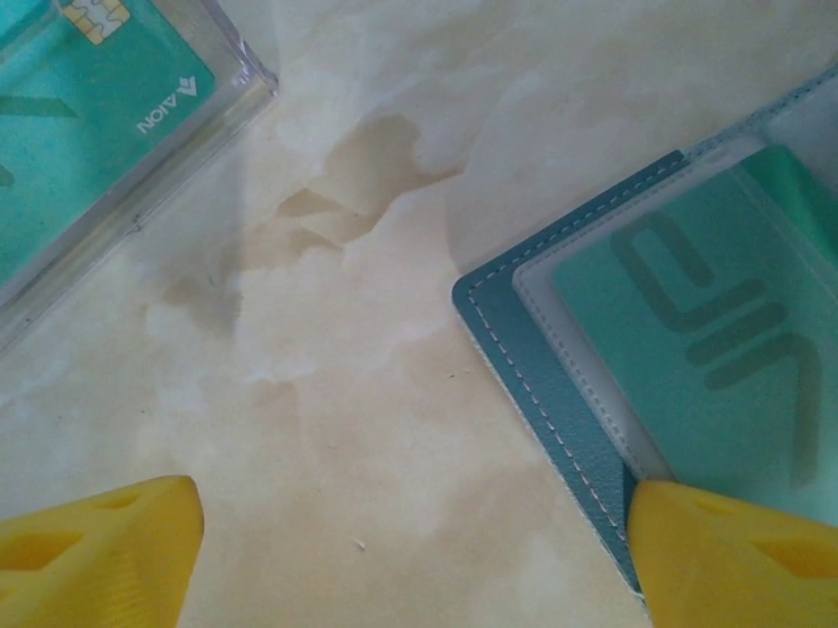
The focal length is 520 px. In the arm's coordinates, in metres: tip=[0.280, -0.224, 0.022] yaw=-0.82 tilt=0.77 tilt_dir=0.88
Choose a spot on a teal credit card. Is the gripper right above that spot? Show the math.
Teal credit card: pixel (705, 301)
Spot straight below the gripper: (421, 503)
Error right in the picture ≈ 0.056 m
Error up in the picture ≈ 0.038 m
Picture right, in the arm's axes = (cos(yaw), sin(yaw)) = (cos(-0.82), sin(-0.82)) = (0.682, -0.731)
Picture up, in the arm's axes = (-sin(yaw), cos(yaw)) = (0.731, 0.682)
Move = error right × picture right + error up × picture up = 0.056 × (0.682, -0.731) + 0.038 × (0.731, 0.682) = (0.066, -0.015) m
Goal = tip + move = (0.280, -0.224) + (0.066, -0.015) = (0.346, -0.239) m
Distance to move = √(0.066² + (-0.015)²) = 0.068 m
Lined up (within 0.02 m)? 0.068 ≥ 0.02, so no
